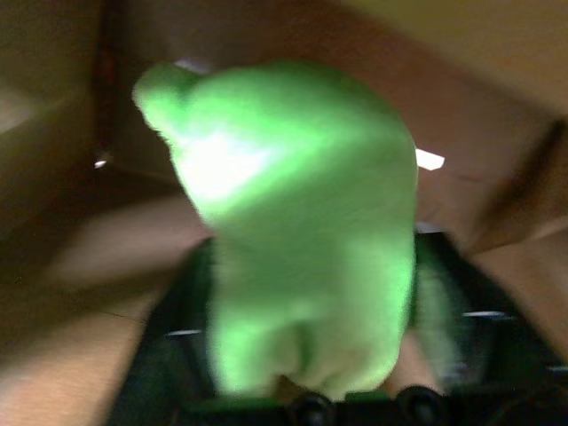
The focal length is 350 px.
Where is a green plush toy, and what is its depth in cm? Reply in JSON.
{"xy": [301, 231], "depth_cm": 7.2}
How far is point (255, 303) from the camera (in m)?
0.071
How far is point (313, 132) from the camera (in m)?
0.071
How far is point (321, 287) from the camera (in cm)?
7.2
